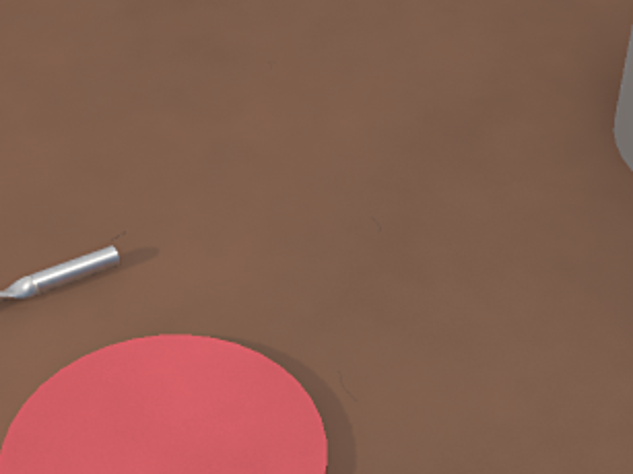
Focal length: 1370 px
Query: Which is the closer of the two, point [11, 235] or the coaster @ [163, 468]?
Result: Going with the coaster @ [163, 468].
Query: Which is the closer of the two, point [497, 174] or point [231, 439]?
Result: Going with point [231, 439].
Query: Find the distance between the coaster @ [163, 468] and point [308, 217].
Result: Roughly 11.7 centimeters.
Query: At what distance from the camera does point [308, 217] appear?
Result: The camera is 46.7 centimeters from point [308, 217].
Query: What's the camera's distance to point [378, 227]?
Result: I'd estimate 46.3 centimeters.
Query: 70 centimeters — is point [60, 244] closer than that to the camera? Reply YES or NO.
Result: YES
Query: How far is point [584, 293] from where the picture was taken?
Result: 43.9 centimeters or so.
